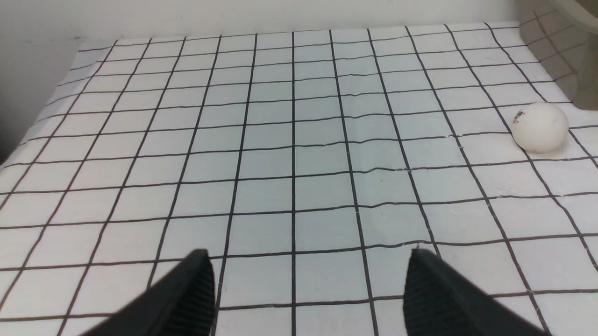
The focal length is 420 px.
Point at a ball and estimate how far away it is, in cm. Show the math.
Position in the image: (540, 122)
Edges: (534, 103), (546, 151)
Size in pixels = sqrt((546 - 534)**2 + (151 - 103)**2) = 49 px
Actual size ~ 3.9 cm
Depth = focal length * actual size / size in pixels = 420 * 3.9 / 49 = 33.4 cm
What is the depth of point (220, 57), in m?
0.49
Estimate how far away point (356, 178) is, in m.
0.33
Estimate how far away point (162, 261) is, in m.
0.28
